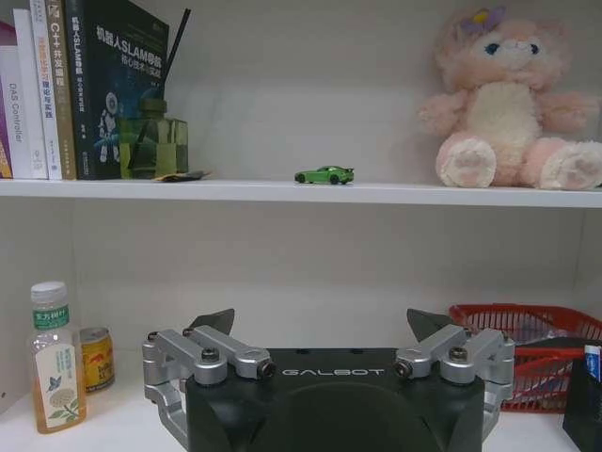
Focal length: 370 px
depth from camera for the surface at (108, 192)
I need it in cm. A rough figure will do. about 45 centimetres
As seen in the photo, which lies farther from the camera: the pink plush bear at pixel (513, 104) or the surface at (216, 163)? the surface at (216, 163)
In terms of distance from the camera, does the surface at (92, 411) exceed the books at pixel (66, 89)? yes
Quick check: how far is the books at pixel (66, 89) from the pink plush bear at pixel (513, 104) (cm)? A rough figure will do. about 61 centimetres
distance camera the surface at (73, 330)
I need it in cm. A rough figure will do. about 53 centimetres
Compute the norm of the vector from the surface at (116, 437) to the surface at (216, 163). I need it in cm. A rough figure will do. about 45 centimetres
